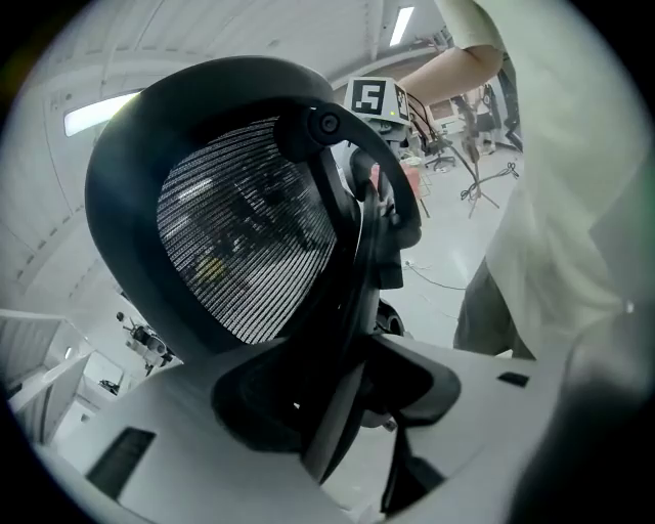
3D dist the surface at <417, 134> to the surface at <442, 160> = 0.75 meters.
depth excess of the surface at <417, 134> over the surface at <365, 181> = 2.10 meters.
camera depth of the surface at <442, 160> = 2.47 meters.
farther target (the surface at <435, 140>, the surface at <438, 204>) = The surface at <435, 140>.
viewer distance to the surface at <359, 191> = 0.27 meters.
the surface at <454, 165> depth from viewpoint = 2.23 meters.
direct distance the surface at <365, 181>–the surface at <359, 191> = 0.03 meters.
